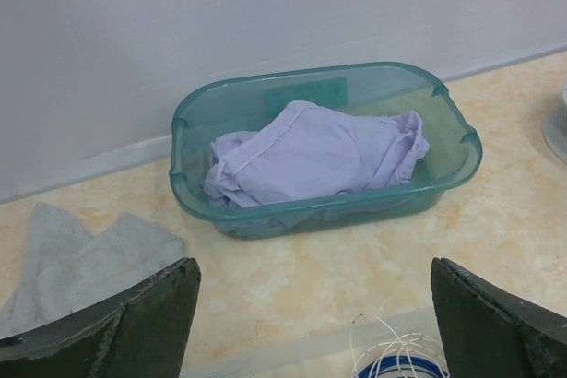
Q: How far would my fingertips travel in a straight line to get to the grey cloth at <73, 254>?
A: 42.0 centimetres.
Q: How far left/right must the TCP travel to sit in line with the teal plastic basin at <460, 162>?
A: Right by 17.5 centimetres.
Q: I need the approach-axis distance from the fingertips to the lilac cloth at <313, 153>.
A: 27.2 centimetres.
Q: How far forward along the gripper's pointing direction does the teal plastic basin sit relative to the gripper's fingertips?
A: 27.6 centimetres.
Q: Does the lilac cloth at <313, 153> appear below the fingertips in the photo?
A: No.
